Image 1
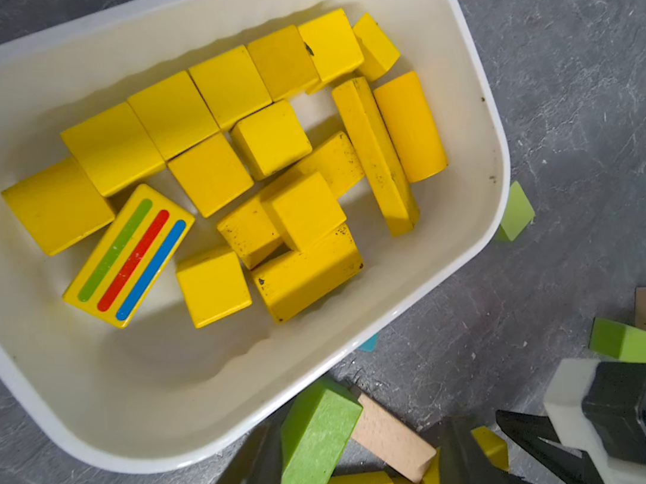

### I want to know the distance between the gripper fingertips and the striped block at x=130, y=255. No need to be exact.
about 138mm

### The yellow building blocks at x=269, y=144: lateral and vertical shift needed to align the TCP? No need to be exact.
44mm to the left; 30mm up

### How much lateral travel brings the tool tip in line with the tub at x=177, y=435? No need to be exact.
77mm to the left

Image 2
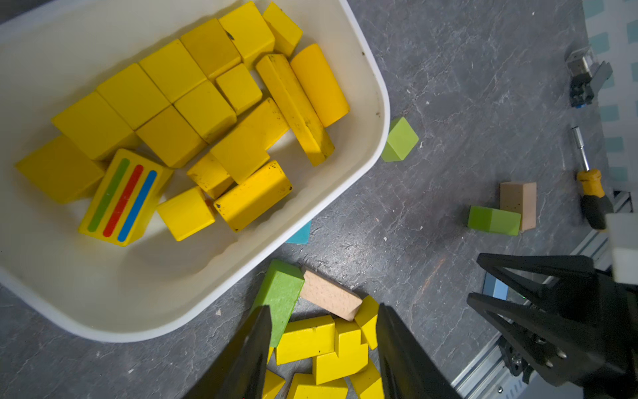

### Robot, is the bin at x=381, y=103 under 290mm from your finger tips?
yes

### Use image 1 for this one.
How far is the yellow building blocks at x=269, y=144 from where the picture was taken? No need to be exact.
about 205mm

